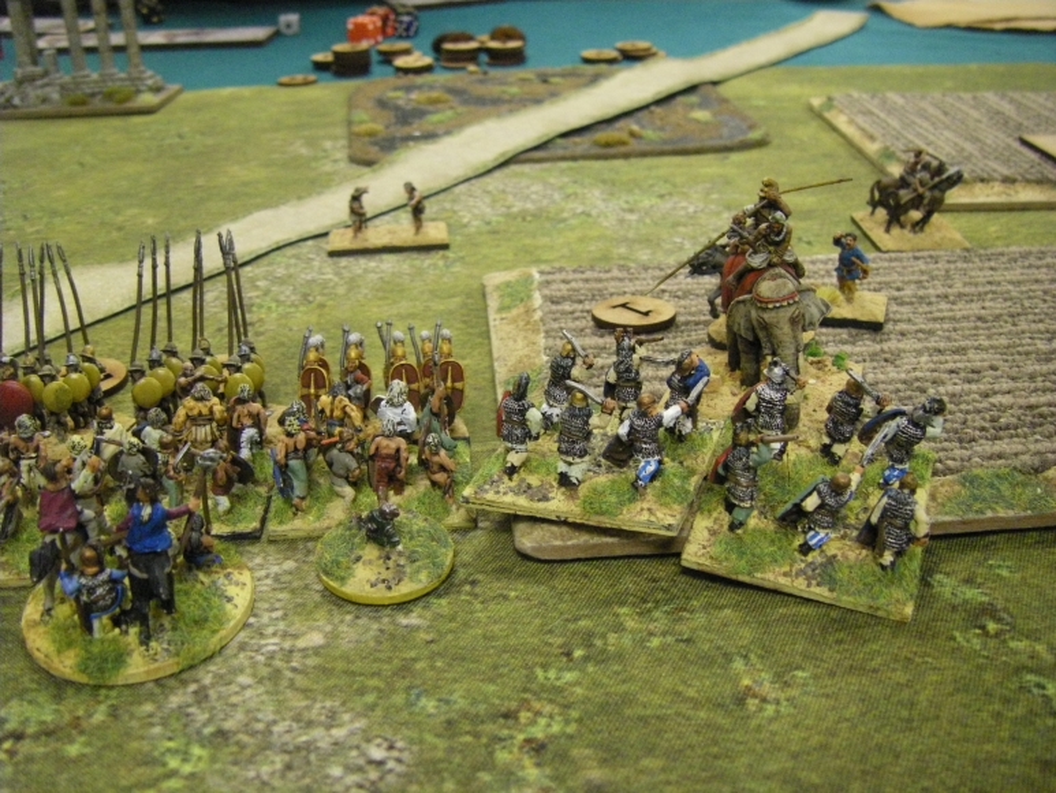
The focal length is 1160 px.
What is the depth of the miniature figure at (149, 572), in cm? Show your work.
Opposite edges: (173, 507), (144, 646)
Actual size ≈ 2.4 cm
Size in pixels = √((173 - 144)² + (646 - 507)²) = 142 px
Distance from the camera = focal length · actual size / size in pixels = 1160 · 2.4 / 142 = 19.6 cm
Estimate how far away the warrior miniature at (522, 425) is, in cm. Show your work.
Opposite edges: (519, 375), (519, 470)
Actual size ≈ 1.9 cm
Size in pixels = 470 - 375 = 95 px
Distance from the camera = focal length · actual size / size in pixels = 1160 · 1.9 / 95 = 23.2 cm
